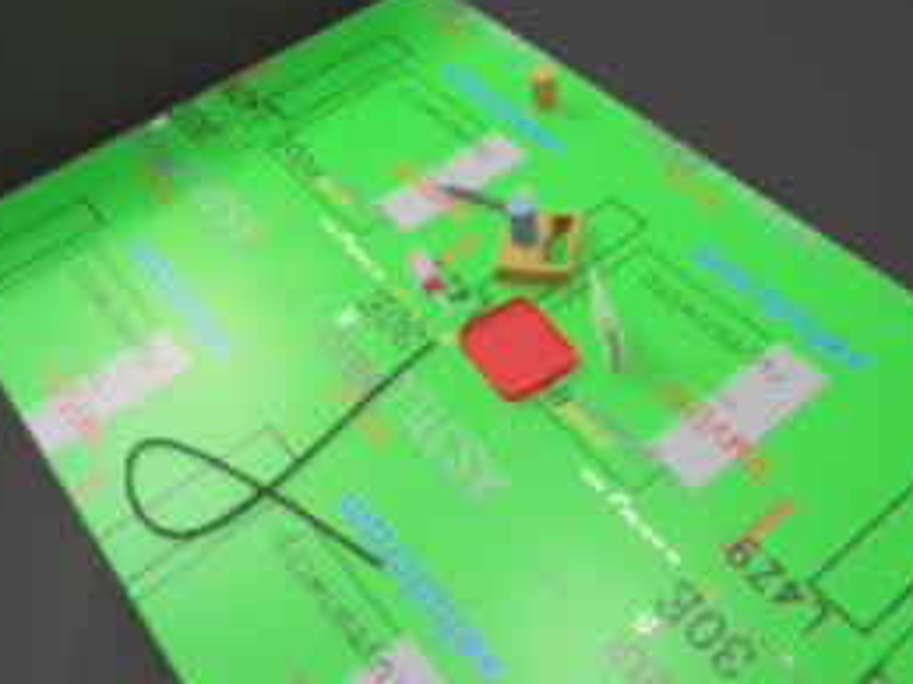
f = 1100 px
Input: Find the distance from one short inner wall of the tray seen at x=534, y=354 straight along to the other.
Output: 8.6 centimeters.
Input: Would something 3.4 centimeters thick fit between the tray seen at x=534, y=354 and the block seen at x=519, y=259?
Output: No.
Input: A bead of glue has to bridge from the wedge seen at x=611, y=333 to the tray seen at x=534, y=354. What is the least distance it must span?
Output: 2.2 centimeters.
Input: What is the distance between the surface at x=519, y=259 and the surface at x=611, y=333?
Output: 14.2 centimeters.
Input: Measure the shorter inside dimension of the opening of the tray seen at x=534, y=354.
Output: 6.9 centimeters.
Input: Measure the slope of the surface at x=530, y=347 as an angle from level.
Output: 1°.
